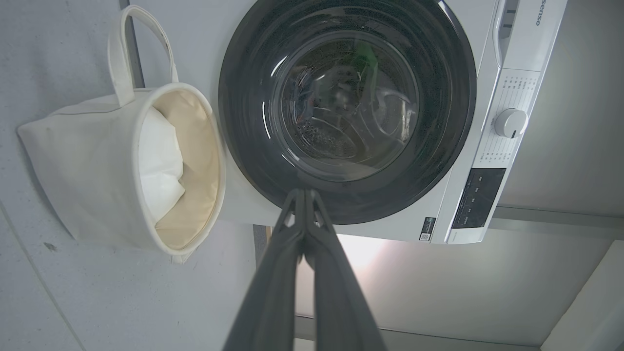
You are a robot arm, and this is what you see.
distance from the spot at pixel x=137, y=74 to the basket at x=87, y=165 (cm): 29.6
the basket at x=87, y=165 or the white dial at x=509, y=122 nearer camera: basket
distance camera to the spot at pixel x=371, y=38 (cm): 44.0
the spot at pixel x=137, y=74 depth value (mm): 516
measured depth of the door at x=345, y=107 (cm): 50.8
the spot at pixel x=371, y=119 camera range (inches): 19.7
